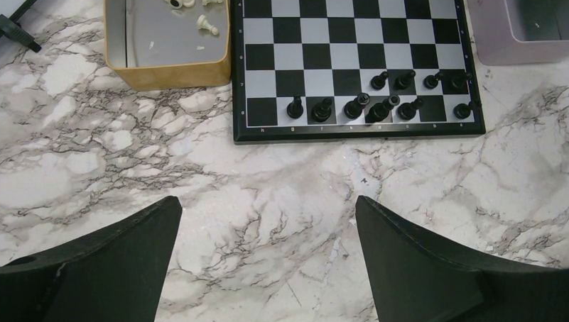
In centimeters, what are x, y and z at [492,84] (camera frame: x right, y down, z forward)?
(25.4, -9.4, 37.5)

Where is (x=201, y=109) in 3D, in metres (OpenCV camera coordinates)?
(-0.092, -0.057, 0.338)

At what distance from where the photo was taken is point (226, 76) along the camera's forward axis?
1.082 ft

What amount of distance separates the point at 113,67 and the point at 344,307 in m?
0.330

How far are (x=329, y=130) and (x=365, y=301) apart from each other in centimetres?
18.3

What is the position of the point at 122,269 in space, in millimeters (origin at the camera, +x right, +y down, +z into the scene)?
(-50, 33, 93)

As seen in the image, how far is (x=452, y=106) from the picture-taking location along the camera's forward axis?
34.7 centimetres

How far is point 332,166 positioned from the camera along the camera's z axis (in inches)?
13.37

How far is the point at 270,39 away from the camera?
0.342 metres

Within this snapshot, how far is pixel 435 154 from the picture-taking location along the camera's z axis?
35.3 cm

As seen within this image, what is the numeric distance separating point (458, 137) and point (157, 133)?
0.341m

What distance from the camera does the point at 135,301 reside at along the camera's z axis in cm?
10.1

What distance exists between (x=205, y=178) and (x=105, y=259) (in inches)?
9.58

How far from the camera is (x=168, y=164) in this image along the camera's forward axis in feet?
1.064

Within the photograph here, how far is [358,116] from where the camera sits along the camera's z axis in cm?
33.0

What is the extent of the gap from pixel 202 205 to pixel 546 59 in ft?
1.454

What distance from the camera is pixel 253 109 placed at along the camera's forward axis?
326mm

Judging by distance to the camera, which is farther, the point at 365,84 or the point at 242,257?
the point at 365,84

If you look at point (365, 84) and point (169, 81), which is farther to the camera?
point (365, 84)

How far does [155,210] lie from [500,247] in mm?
373

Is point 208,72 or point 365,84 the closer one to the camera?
point 208,72
